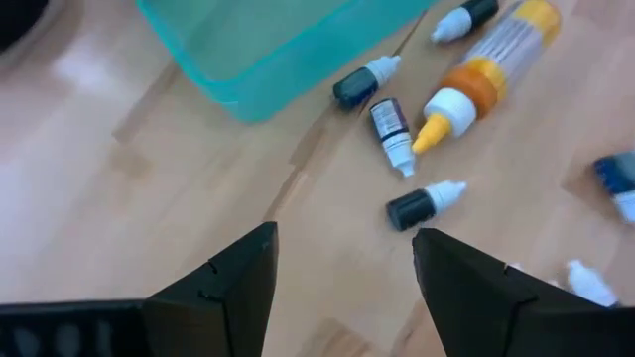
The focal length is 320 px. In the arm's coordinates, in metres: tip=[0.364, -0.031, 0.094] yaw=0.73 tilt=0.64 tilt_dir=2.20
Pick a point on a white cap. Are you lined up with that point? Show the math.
White cap: pixel (445, 193)
Spot straight below the gripper: (328, 254)
Gap right in the image ≈ 0.067 m
Gap up in the image ≈ 0.033 m
Image right, in the arm's axes = (cos(yaw), sin(yaw)) = (cos(0.73), sin(0.73)) = (0.745, 0.667)
Image up, in the arm's axes = (-sin(yaw), cos(yaw)) = (-0.667, 0.745)
Move = gap right × image right + gap up × image up = 0.067 × (0.745, 0.667) + 0.033 × (-0.667, 0.745) = (0.028, 0.069) m
Target = tip + move = (0.364, -0.031) + (0.028, 0.069) = (0.392, 0.038) m
Distance to move = √(0.028² + 0.069²) = 0.074 m
Lined up (within 0.02 m)? 0.074 ≥ 0.02, so no
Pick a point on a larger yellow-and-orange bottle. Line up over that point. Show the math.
Larger yellow-and-orange bottle: pixel (485, 68)
Spot straight below the gripper: (328, 254)
Gap right in the image ≈ 0.087 m
Gap up in the image ≈ 0.099 m
Image right, in the arm's axes = (cos(yaw), sin(yaw)) = (cos(0.73), sin(0.73)) = (0.745, 0.667)
Image up, in the arm's axes = (-sin(yaw), cos(yaw)) = (-0.667, 0.745)
Move = gap right × image right + gap up × image up = 0.087 × (0.745, 0.667) + 0.099 × (-0.667, 0.745) = (-0.001, 0.132) m
Target = tip + move = (0.364, -0.031) + (-0.001, 0.132) = (0.363, 0.101) m
Distance to move = √((-0.001)² + 0.132²) = 0.132 m
Lined up already (within 0.02 m)? 0.132 ≥ 0.02, so no
